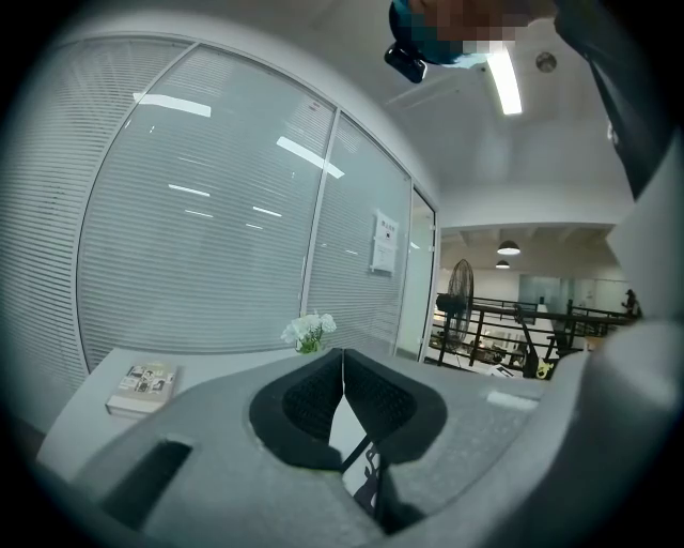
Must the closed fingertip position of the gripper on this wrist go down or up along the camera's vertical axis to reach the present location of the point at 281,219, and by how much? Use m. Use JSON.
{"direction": "up", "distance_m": 0.308}

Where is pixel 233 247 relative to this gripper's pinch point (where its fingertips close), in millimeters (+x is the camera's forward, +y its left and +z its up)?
(498, 476, 157)

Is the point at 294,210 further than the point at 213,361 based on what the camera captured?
Yes

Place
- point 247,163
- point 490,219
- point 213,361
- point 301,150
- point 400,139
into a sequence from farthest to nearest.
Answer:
point 490,219, point 400,139, point 301,150, point 247,163, point 213,361

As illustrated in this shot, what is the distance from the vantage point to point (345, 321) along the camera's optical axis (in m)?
1.060

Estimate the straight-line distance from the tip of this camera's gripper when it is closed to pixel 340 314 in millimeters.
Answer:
941

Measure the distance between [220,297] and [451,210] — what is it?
2996 mm

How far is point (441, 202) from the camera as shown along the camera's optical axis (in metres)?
2.351

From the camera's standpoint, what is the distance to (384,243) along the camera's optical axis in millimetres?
1292

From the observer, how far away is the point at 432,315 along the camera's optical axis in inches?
83.84

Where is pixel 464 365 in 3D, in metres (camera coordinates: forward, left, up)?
(1.849, -1.783, -1.379)

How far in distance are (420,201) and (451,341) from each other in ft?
5.505

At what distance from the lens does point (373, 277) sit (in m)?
1.228

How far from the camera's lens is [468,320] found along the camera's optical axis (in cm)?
118.1

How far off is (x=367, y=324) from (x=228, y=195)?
1.192 meters

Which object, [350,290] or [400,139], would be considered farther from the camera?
[400,139]

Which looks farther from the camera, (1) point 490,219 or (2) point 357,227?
(1) point 490,219

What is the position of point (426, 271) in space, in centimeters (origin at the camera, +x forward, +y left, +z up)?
(206.7, -114.7, 0.9)

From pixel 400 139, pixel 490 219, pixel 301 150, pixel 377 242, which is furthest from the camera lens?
pixel 490 219

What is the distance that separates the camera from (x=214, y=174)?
0.511 m

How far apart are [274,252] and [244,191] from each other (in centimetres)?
31.2

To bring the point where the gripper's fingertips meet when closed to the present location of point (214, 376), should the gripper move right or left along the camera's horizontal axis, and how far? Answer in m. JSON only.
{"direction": "left", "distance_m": 0.467}

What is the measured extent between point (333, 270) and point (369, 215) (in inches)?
20.31

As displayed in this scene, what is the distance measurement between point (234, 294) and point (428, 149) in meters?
2.908

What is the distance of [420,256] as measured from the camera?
189.2 cm

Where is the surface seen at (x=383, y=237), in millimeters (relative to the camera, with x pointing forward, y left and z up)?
(1275, -324, 284)

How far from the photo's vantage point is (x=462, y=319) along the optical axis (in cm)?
118.5
